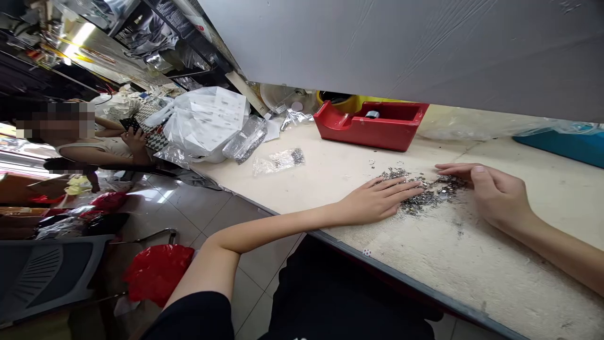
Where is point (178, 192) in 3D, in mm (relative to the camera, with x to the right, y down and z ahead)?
(-1510, 359, 1770)

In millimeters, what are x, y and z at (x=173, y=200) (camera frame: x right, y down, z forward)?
(-1566, 473, 1757)

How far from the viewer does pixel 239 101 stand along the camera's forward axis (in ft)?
1.36

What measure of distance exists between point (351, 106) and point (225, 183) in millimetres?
453

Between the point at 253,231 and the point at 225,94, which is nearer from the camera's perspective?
the point at 253,231

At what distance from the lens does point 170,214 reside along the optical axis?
165.5cm

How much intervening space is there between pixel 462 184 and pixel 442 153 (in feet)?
0.29

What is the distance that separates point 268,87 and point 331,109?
0.779ft

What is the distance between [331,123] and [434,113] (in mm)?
214

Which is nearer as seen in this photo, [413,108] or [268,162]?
[413,108]

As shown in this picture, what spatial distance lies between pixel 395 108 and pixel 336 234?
0.33 metres

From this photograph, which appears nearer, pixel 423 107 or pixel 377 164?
pixel 423 107

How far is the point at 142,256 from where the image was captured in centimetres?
116.1

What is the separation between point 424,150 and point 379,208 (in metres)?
0.20

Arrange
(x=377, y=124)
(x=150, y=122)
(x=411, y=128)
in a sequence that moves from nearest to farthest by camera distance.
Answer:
(x=411, y=128)
(x=377, y=124)
(x=150, y=122)

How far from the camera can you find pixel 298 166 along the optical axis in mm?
390

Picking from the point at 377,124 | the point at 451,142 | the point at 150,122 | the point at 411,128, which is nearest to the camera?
the point at 411,128

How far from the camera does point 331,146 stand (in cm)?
39.3

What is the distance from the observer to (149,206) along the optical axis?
6.286 ft

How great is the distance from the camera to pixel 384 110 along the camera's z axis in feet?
0.93

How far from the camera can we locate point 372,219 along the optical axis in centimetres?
25.5

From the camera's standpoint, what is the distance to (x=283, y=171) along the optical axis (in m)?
0.40

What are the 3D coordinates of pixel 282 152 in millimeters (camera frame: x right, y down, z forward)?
(-66, -66, 430)
